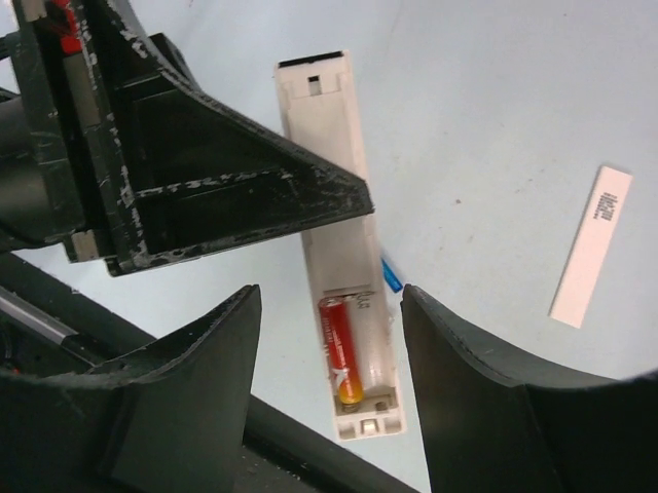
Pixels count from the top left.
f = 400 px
**Not the length, the width: how wide is the white strip at (597, 226)?**
2.9 centimetres.

**Which object is physically larger, the white strip at (597, 226) or the red battery at (336, 331)?**
The white strip.

**which one closer to camera, the red battery at (336, 331) or the white strip at (597, 226)?**
The red battery.

